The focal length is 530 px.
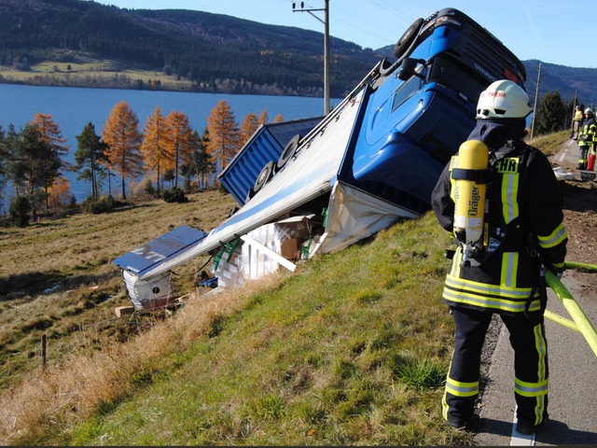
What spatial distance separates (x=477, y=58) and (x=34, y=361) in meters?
9.95

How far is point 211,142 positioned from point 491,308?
61.5m

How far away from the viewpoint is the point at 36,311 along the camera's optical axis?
14297 millimetres

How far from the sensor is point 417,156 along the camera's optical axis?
7.69m

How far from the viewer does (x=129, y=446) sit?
4.11 m

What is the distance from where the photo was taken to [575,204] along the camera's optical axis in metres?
8.89

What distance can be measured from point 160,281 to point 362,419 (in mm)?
8181

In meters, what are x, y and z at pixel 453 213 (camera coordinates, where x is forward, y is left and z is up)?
(3.39, -0.99, 0.07)

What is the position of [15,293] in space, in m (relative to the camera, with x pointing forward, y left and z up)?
(17.59, 9.37, -2.30)

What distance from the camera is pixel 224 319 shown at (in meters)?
6.91

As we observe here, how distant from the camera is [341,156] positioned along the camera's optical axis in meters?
8.38

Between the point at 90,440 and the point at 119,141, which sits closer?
the point at 90,440

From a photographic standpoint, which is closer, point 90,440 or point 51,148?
point 90,440

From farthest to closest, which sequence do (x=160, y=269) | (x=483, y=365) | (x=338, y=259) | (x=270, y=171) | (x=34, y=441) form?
(x=270, y=171) → (x=160, y=269) → (x=338, y=259) → (x=34, y=441) → (x=483, y=365)

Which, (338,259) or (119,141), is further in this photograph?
(119,141)

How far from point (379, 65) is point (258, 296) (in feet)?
21.9

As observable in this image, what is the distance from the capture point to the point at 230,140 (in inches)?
2461

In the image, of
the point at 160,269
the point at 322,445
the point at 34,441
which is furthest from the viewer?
the point at 160,269

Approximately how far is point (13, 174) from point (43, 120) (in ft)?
31.5

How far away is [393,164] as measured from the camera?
769 cm

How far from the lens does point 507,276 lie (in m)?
3.11

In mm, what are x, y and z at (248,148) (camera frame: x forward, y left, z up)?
(15344, 1440, 2167)

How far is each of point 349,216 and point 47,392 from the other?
15.5 feet
